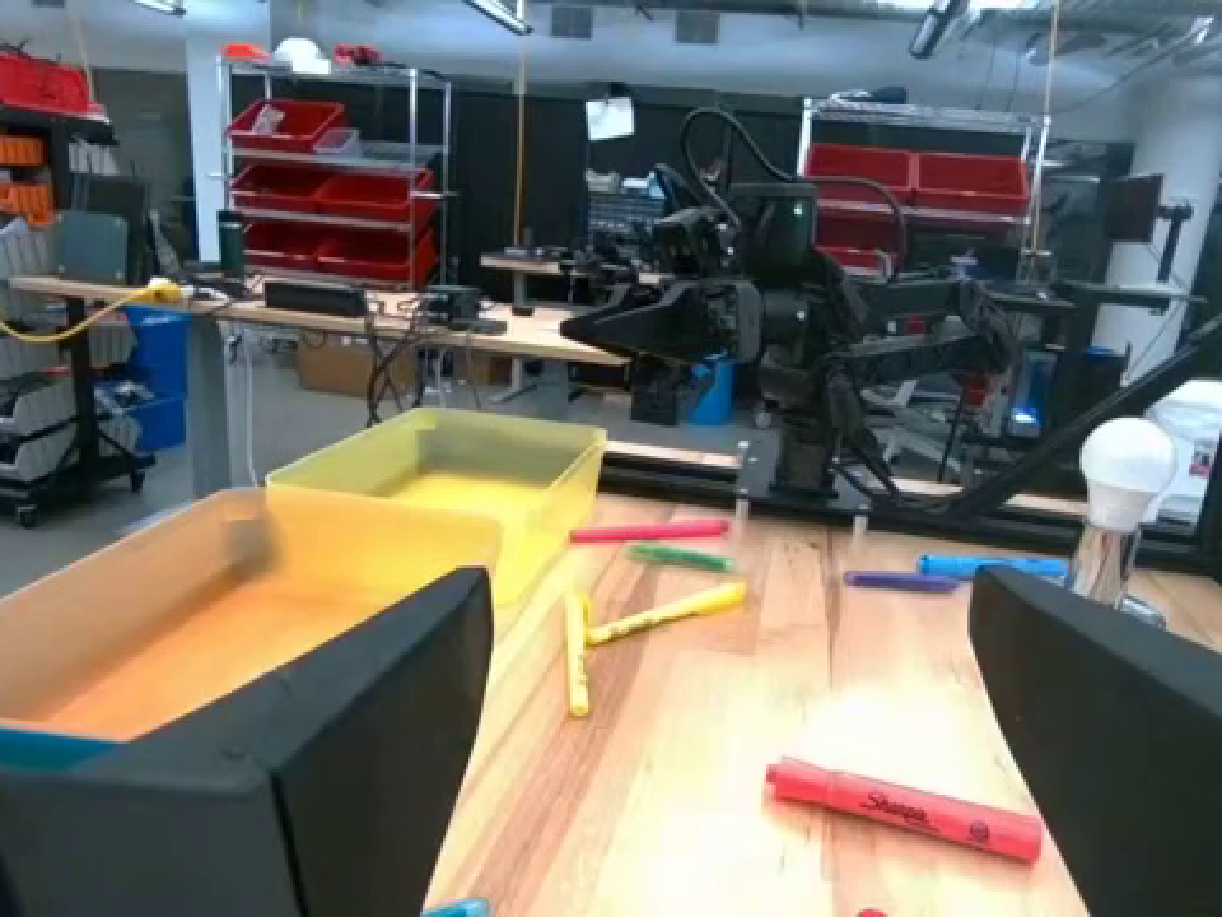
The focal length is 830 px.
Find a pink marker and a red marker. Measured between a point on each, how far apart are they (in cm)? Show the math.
Pink marker: at (701, 526), depth ≈ 71.2 cm
Red marker: at (1001, 831), depth ≈ 36.2 cm
Difference in the image plane ≈ 16.1 cm
Depth difference = 71.2 − 36.2 = 35.0 cm
Total distance = √(difference in the image plane² + depth difference²) = √(16.1² + 35.0²) = 38.5 cm
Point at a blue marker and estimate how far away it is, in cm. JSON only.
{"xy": [940, 564], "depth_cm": 65.7}
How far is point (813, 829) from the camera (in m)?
0.369
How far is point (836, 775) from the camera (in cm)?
38.6
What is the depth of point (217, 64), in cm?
484.1
